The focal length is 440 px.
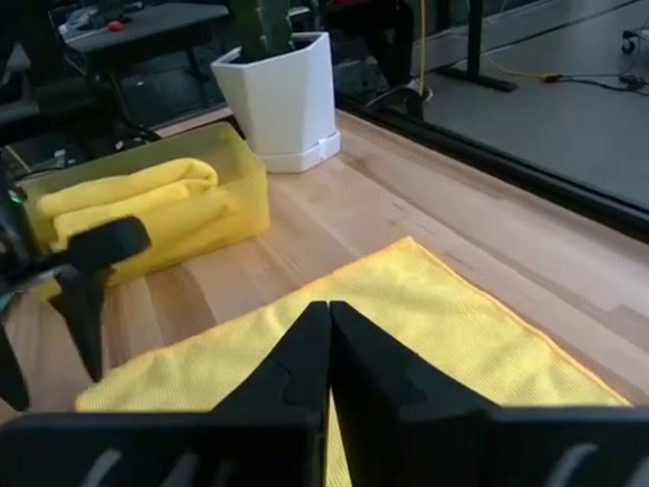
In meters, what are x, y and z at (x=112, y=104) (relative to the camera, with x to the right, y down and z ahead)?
(-0.293, -0.192, 0.581)

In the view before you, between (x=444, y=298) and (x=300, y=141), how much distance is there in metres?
0.284

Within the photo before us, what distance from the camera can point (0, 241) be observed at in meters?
0.218

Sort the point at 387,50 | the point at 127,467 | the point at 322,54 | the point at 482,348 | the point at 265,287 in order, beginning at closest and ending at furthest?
1. the point at 127,467
2. the point at 482,348
3. the point at 265,287
4. the point at 322,54
5. the point at 387,50

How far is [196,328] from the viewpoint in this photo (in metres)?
0.351

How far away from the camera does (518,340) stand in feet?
0.992

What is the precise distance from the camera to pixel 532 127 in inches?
99.77

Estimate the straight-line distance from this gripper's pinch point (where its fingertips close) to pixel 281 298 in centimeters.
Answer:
26.2

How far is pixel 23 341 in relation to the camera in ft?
1.186

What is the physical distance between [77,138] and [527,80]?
324.3cm

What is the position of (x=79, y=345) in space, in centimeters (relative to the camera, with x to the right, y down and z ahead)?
(-17.6, 7.3, 29.9)

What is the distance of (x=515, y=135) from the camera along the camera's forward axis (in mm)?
2489

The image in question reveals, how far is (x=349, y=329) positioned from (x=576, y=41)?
4389 mm

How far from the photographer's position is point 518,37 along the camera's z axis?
392.0cm

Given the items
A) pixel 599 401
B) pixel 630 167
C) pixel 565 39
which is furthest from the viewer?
pixel 565 39

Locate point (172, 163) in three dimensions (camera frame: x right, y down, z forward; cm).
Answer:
(-17.2, -9.1, 48.2)

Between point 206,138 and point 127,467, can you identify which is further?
point 206,138

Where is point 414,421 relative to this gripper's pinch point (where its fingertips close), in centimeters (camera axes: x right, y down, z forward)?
(1.0, 0.3, -5.4)

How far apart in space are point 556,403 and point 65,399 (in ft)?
1.076

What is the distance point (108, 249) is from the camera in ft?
0.878

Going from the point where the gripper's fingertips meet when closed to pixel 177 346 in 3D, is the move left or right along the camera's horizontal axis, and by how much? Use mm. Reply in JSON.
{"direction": "left", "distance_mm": 117}

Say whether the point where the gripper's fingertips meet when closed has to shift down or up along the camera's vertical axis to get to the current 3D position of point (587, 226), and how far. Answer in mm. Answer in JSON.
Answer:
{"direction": "up", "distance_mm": 33}

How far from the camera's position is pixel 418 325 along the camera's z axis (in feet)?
1.064

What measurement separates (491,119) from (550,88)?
23.31 inches

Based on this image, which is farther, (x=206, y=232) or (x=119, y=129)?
(x=119, y=129)

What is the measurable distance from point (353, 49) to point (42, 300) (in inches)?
135.89
